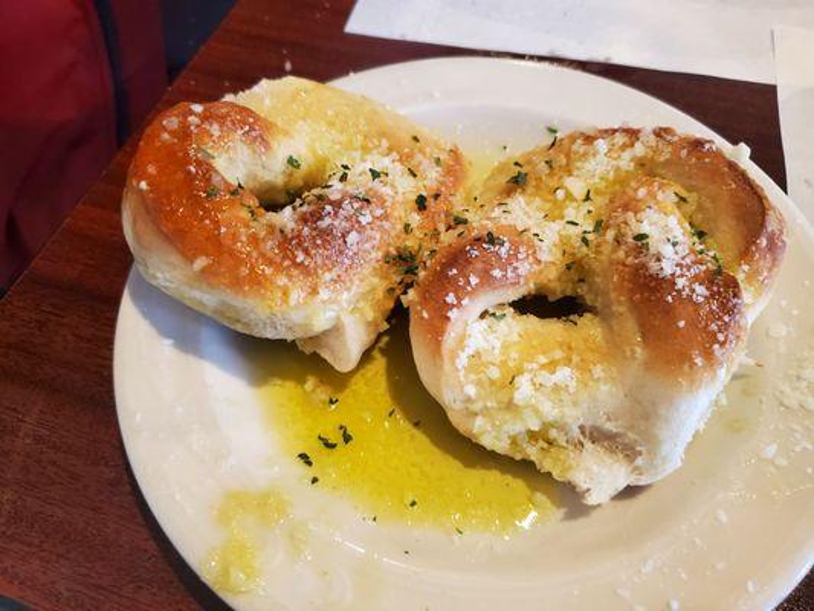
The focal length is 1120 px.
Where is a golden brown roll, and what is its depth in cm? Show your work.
Position in the image: (628, 297)
Opposite edges: (475, 440), (726, 159)
Size in the image = √((726 - 475)² + (440 - 159)²) = 377 px
True size ≈ 9.0 cm
Distance = focal length · true size / size in the image = 1120 · 9.0 / 377 = 26.7 cm
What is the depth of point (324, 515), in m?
0.265
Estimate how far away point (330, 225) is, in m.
0.275
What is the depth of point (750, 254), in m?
0.269
